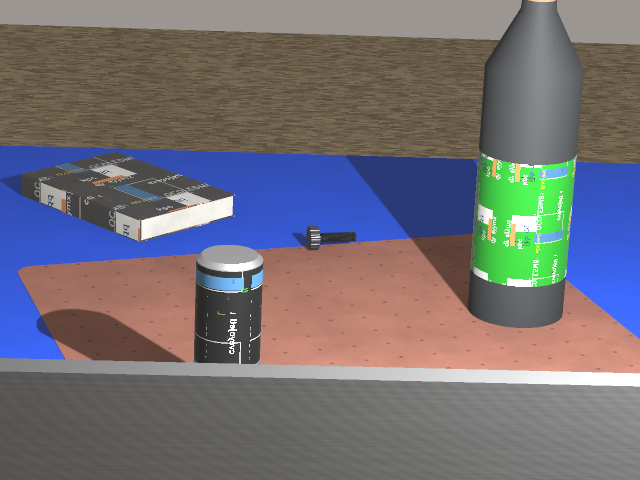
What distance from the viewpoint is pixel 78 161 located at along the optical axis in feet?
7.265

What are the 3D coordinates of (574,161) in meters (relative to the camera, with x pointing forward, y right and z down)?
(1.851, 0.228, -0.070)

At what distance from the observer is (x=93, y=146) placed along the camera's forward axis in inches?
206.05

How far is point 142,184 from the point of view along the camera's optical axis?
7.049ft

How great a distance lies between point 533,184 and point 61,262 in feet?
1.545

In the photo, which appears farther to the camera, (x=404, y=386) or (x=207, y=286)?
(x=207, y=286)

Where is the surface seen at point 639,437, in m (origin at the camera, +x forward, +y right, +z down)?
(1.244, 0.193, 0.119)

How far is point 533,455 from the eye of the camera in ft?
4.086

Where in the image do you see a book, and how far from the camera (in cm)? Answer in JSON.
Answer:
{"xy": [127, 196], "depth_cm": 210.9}

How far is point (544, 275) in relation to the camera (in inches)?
73.31

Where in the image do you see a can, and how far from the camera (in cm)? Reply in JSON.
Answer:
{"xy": [228, 305], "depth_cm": 161.8}

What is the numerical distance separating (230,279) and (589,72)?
4.659 meters

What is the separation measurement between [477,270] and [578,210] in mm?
354

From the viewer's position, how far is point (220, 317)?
1622 millimetres

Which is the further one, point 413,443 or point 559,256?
point 559,256

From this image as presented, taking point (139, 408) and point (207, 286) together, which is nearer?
point (139, 408)

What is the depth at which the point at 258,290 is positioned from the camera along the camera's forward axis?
1630mm

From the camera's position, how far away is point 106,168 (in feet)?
7.202

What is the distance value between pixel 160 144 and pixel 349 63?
103.3cm
